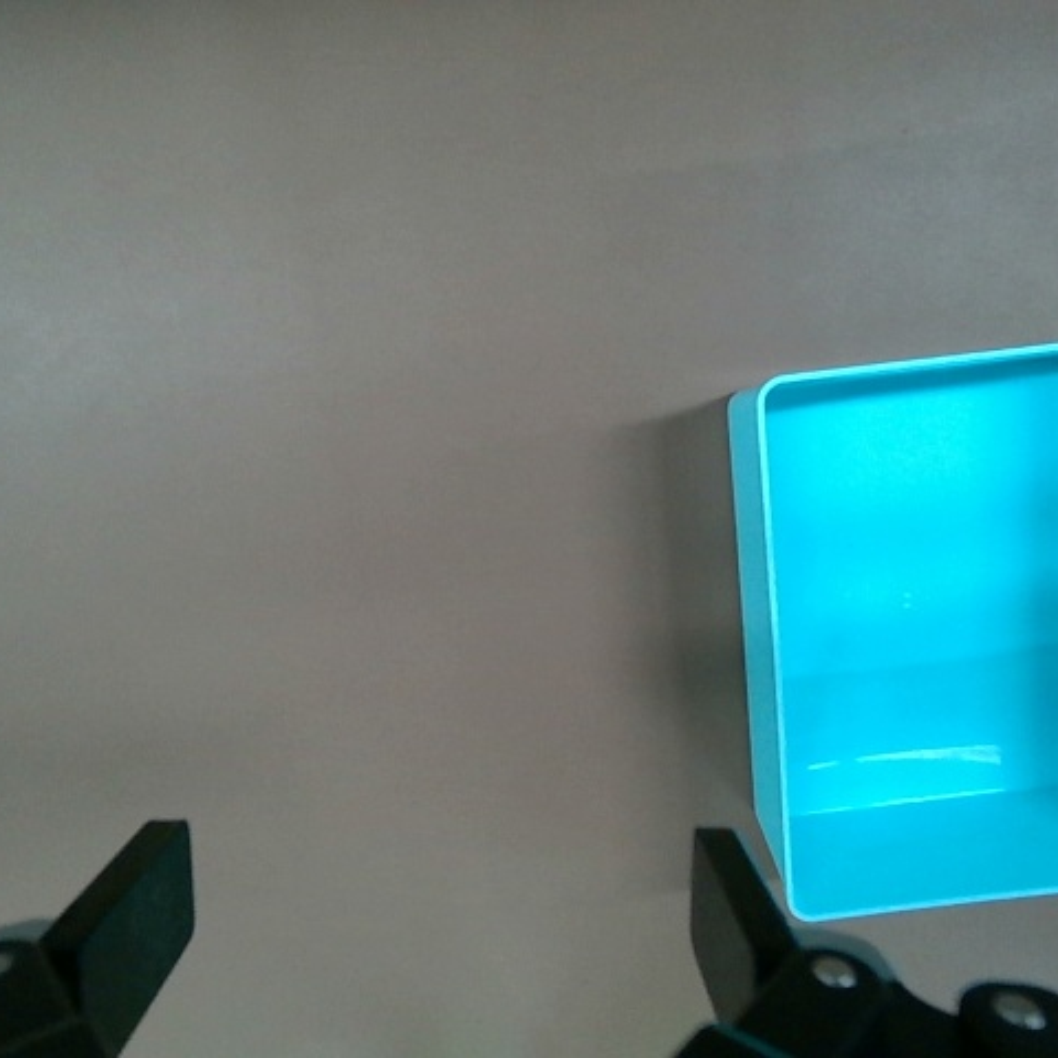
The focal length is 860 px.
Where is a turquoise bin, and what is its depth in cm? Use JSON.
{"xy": [968, 530], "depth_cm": 56.6}
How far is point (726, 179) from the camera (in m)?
0.53
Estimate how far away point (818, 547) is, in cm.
56.8
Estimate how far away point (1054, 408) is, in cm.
55.2
